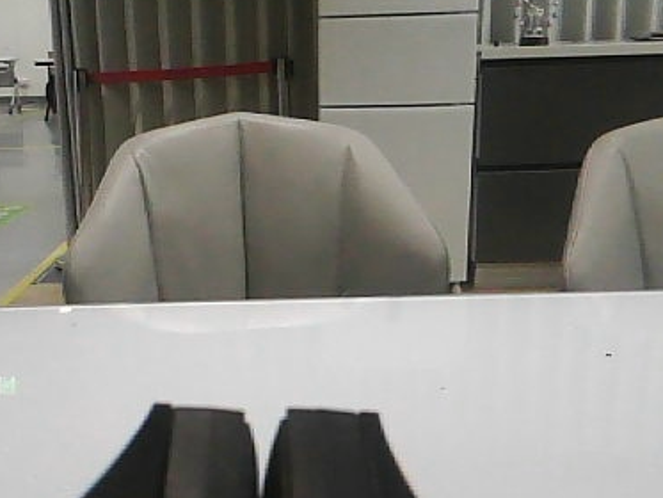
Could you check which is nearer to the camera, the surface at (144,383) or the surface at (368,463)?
The surface at (368,463), I think.
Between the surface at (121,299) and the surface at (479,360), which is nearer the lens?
The surface at (479,360).
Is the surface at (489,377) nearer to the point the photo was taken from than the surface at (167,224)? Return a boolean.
True
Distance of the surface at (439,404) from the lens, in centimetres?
I'd say 66 cm.
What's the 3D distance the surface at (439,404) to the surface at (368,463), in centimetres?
Looks like 57 cm.
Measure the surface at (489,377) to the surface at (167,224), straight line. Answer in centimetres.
About 58 cm.
